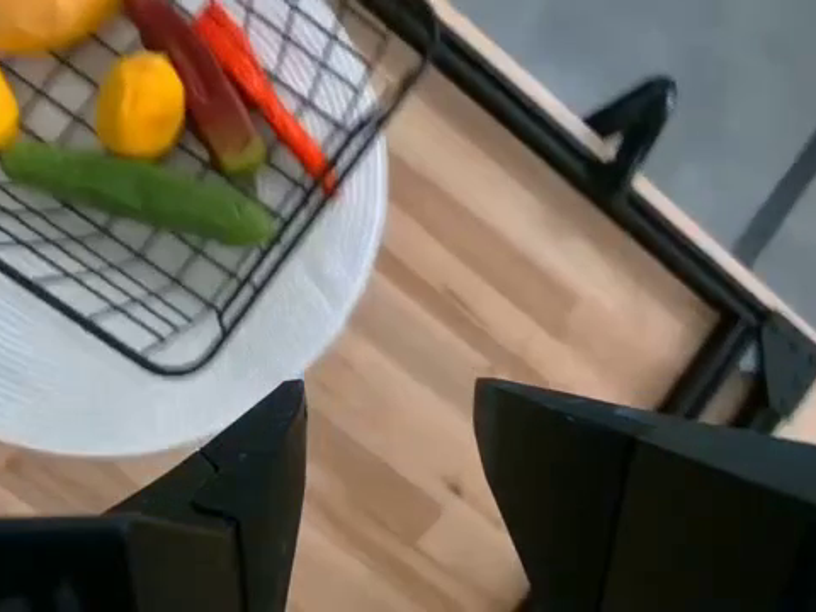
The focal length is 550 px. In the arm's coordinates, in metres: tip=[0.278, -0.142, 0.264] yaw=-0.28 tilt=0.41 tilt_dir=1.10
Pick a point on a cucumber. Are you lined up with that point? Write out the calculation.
Cucumber: pixel (130, 187)
Going straight down, the gripper lands at: (326, 351)
Error right in the image: about -0.121 m
Error up in the image: about 0.100 m
Image right, in the arm's axes = (cos(yaw), sin(yaw)) = (cos(-0.28), sin(-0.28)) = (0.961, -0.276)
Image up, in the arm's axes = (-sin(yaw), cos(yaw)) = (0.276, 0.961)
Move = error right * image right + error up * image up = -0.121 * (0.961, -0.276) + 0.100 * (0.276, 0.961) = (-0.089, 0.129) m
Target = tip + move = (0.278, -0.142) + (-0.089, 0.129) = (0.189, -0.013) m
Distance to move = sqrt((-0.089)^2 + 0.129^2) = 0.157 m
Lined up (within 0.02 m)? 0.157 >= 0.02, so no
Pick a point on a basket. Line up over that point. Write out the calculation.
Basket: pixel (145, 283)
Going straight down, the gripper lands at: (326, 351)
Error right in the image: about -0.122 m
Error up in the image: about 0.046 m
Image right, in the arm's axes = (cos(yaw), sin(yaw)) = (cos(-0.28), sin(-0.28)) = (0.961, -0.276)
Image up, in the arm's axes = (-sin(yaw), cos(yaw)) = (0.276, 0.961)
Move = error right * image right + error up * image up = -0.122 * (0.961, -0.276) + 0.046 * (0.276, 0.961) = (-0.105, 0.078) m
Target = tip + move = (0.278, -0.142) + (-0.105, 0.078) = (0.173, -0.064) m
Distance to move = sqrt((-0.105)^2 + 0.078^2) = 0.131 m
Already lined up (within 0.02 m)? 0.131 >= 0.02, so no
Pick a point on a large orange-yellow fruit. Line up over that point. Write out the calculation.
Large orange-yellow fruit: pixel (9, 28)
Going straight down, the gripper lands at: (326, 351)
Error right in the image: about -0.190 m
Error up in the image: about 0.192 m
Image right, in the arm's axes = (cos(yaw), sin(yaw)) = (cos(-0.28), sin(-0.28)) = (0.961, -0.276)
Image up, in the arm's axes = (-sin(yaw), cos(yaw)) = (0.276, 0.961)
Move = error right * image right + error up * image up = -0.190 * (0.961, -0.276) + 0.192 * (0.276, 0.961) = (-0.130, 0.237) m
Target = tip + move = (0.278, -0.142) + (-0.130, 0.237) = (0.148, 0.095) m
Distance to move = sqrt((-0.130)^2 + 0.237^2) = 0.270 m
Already lined up (within 0.02 m)? 0.270 >= 0.02, so no
